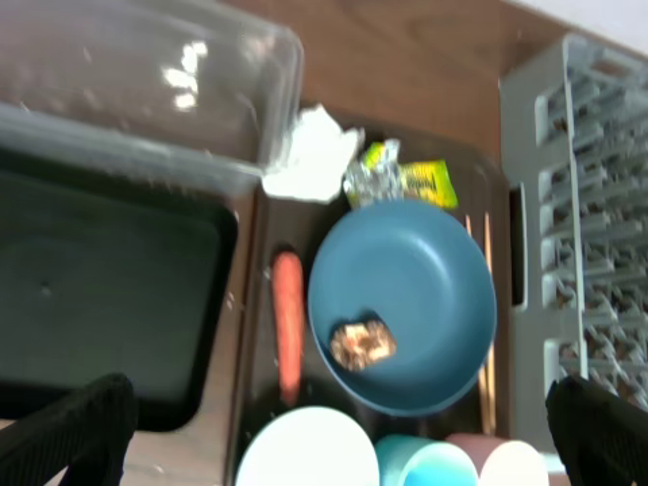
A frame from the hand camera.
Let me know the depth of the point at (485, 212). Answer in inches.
20.4 inches
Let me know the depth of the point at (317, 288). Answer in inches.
16.0 inches
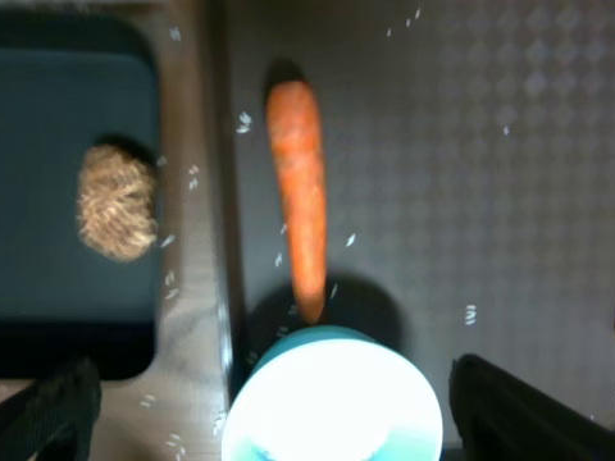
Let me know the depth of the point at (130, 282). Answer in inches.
9.5 inches
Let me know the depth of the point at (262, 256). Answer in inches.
9.9 inches
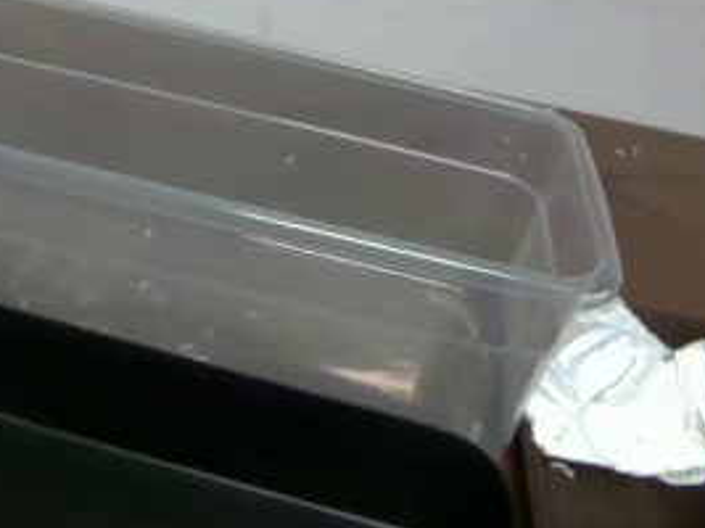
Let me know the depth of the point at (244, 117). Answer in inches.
14.9 inches
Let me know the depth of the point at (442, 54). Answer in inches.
23.7 inches
